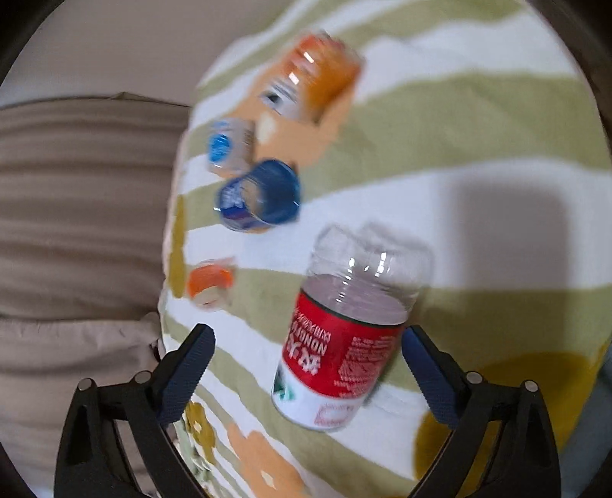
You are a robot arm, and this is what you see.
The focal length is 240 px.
- What is the distance between the camera and point column 430, row 138?
A) 50.1 centimetres B) 24.4 centimetres C) 11.9 centimetres D) 5.8 centimetres
- C)
- Which is closer: point column 484, row 180, point column 285, row 253?
A) point column 285, row 253 B) point column 484, row 180
- B)
- Point column 438, row 292 or point column 501, row 236, farther from camera?
A) point column 501, row 236 B) point column 438, row 292
- B)
